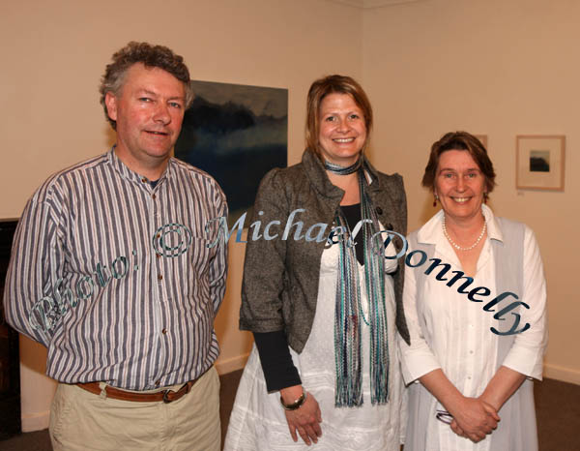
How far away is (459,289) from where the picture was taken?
75.2 inches

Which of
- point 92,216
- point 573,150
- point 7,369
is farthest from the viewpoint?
point 573,150

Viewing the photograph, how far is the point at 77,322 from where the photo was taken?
1.77 m

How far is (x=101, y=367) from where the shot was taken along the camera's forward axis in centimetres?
177

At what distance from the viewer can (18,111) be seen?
10.6 ft

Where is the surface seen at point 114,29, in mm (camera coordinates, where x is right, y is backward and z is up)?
(-1075, -3596, 1200)

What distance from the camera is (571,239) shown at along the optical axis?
14.0ft

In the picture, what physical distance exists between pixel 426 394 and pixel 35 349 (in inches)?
94.5

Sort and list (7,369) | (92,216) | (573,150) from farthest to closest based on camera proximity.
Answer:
1. (573,150)
2. (7,369)
3. (92,216)

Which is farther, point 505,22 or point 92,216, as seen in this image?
point 505,22

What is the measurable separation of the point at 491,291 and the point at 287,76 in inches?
125

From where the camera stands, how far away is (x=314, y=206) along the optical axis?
1.87m

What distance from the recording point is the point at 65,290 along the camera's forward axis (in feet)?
5.96

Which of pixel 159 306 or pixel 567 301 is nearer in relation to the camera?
pixel 159 306

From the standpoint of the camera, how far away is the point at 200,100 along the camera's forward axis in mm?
4062

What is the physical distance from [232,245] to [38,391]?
1587 millimetres

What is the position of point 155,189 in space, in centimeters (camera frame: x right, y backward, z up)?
(-43, -187, 12)

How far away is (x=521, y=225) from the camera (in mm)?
2012

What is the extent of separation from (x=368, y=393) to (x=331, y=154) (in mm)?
788

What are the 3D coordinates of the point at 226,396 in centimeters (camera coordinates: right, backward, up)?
(-44, -406, -118)

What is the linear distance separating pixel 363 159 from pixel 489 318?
0.67 metres

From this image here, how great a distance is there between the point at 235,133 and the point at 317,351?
8.85 ft
